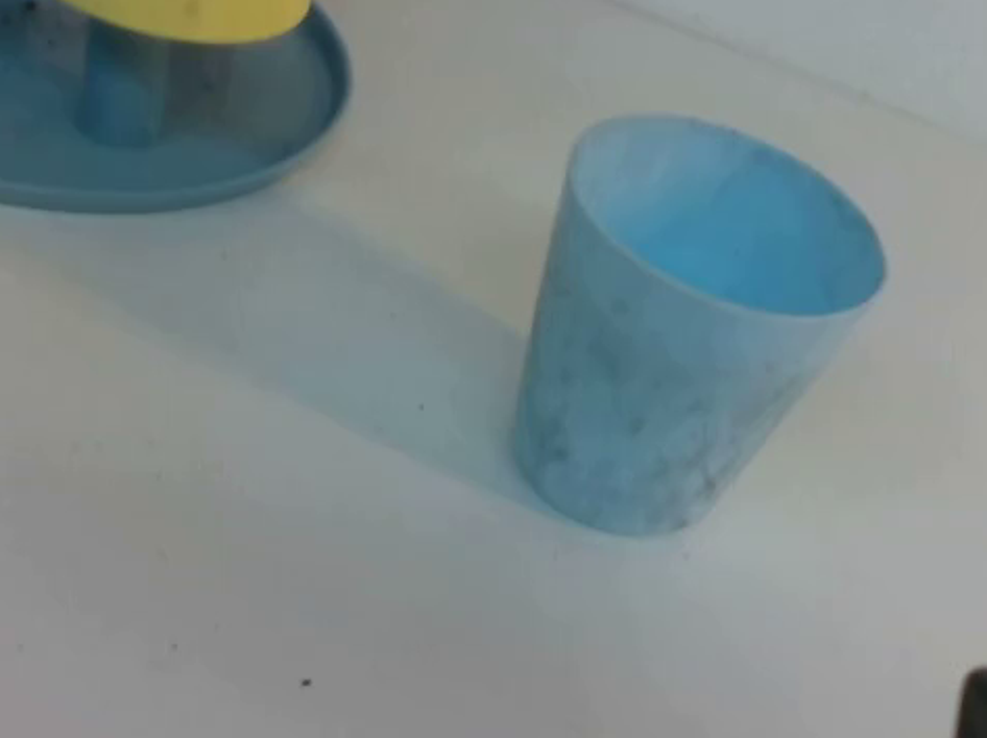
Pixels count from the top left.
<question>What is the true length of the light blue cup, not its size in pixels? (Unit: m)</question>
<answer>roughly 0.108 m</answer>
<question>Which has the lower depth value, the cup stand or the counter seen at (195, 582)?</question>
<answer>the counter</answer>
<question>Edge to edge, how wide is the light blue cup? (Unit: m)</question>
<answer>roughly 0.069 m</answer>
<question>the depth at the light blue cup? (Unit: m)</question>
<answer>roughly 0.275 m</answer>
